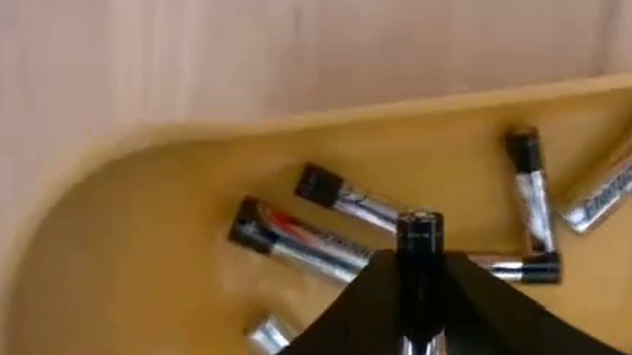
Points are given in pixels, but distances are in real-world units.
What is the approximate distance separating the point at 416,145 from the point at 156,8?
82 mm

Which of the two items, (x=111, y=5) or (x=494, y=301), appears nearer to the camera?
(x=494, y=301)

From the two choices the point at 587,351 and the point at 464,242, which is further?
the point at 464,242

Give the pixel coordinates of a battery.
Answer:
(419, 298)

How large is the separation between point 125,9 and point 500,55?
107 millimetres

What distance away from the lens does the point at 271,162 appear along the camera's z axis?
0.475 ft

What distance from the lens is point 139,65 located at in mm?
140

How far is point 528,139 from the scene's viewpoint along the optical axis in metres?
0.133

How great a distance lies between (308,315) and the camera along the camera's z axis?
15.5cm

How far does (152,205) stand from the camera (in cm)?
14.6

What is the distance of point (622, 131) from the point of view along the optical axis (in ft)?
0.467

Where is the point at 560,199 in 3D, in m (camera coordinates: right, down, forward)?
(0.079, 0.007, 0.145)

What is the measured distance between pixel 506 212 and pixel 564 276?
1.26 inches

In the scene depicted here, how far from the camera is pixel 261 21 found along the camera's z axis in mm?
138

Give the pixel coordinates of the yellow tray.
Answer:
(125, 220)

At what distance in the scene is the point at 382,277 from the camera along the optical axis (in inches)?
3.47

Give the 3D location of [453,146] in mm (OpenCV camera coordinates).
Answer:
(43, -10, 144)

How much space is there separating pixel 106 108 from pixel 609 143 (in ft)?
0.503
